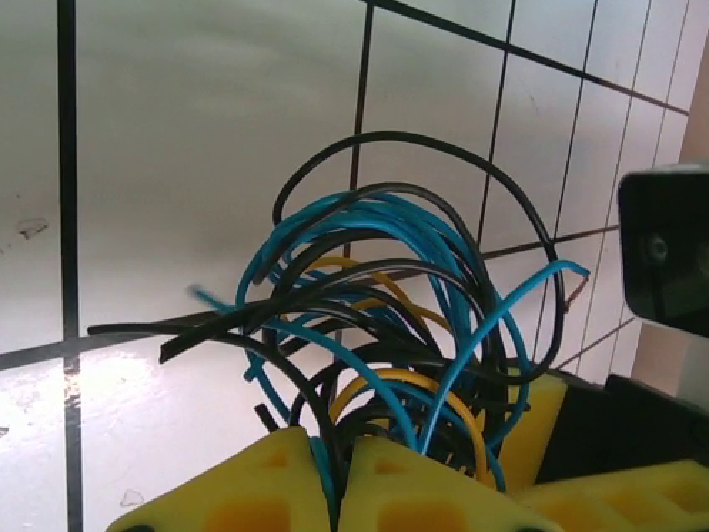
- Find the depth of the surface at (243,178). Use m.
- 0.162 metres
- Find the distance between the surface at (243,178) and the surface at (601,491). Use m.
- 0.117 metres
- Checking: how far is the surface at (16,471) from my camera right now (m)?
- 0.130 metres
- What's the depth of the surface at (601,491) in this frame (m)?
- 0.108 metres
